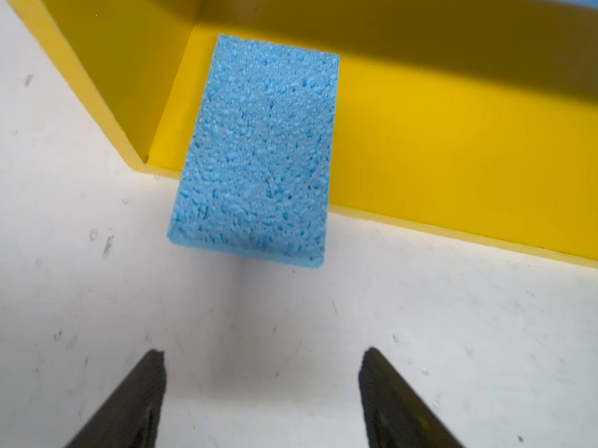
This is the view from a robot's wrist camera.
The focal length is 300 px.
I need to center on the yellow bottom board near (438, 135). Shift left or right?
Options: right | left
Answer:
right
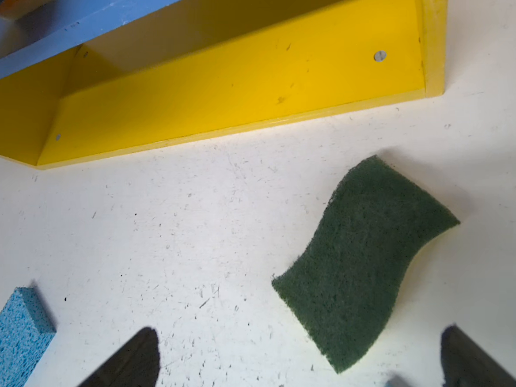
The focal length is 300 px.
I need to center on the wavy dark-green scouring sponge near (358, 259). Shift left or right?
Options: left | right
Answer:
right
